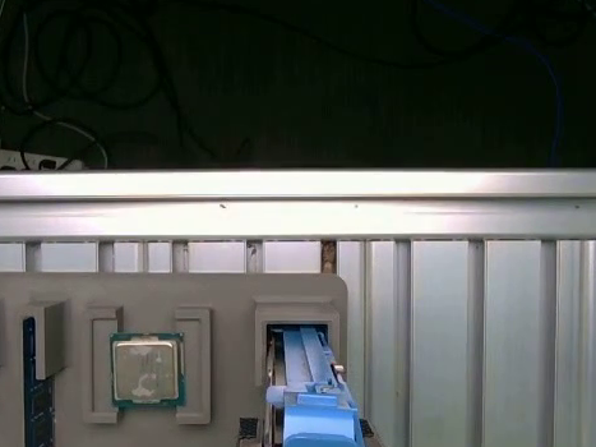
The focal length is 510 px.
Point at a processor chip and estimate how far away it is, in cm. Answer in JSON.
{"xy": [146, 360], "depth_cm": 25.2}
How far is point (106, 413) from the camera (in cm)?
25.5
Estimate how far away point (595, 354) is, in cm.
27.4
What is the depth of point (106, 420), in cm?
25.5
